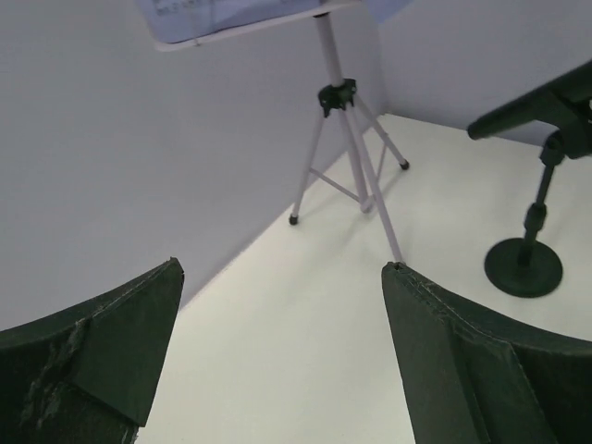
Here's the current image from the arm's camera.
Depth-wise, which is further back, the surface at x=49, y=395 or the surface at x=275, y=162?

The surface at x=275, y=162

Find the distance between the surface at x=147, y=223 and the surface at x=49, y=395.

23.2 inches

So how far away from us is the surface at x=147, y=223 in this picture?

24.4 inches

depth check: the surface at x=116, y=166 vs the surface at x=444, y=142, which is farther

The surface at x=444, y=142

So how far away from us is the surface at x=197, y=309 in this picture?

28.5 inches

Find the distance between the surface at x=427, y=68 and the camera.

32.6 inches

